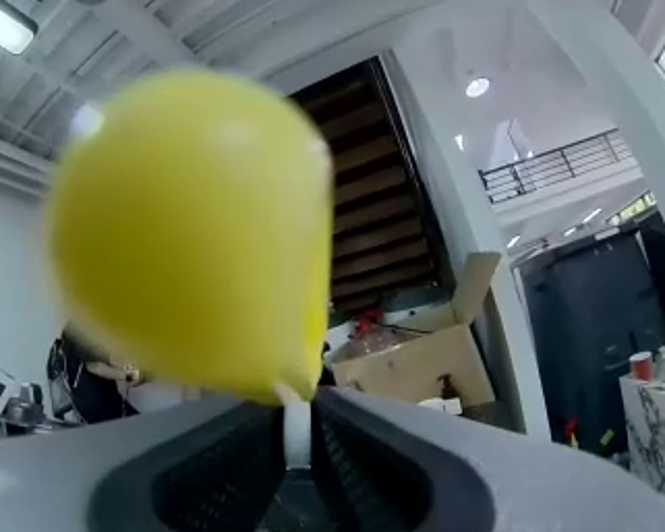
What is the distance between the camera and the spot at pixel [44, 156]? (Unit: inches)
Around 71.0 in.
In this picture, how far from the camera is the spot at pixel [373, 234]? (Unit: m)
Around 2.869 m.
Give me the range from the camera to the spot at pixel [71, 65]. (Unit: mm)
Around 1239 mm.
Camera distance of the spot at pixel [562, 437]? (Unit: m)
Around 1.156 m.
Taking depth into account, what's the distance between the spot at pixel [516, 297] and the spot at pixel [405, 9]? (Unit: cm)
Around 150.0 cm.
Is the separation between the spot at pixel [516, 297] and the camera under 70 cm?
No.
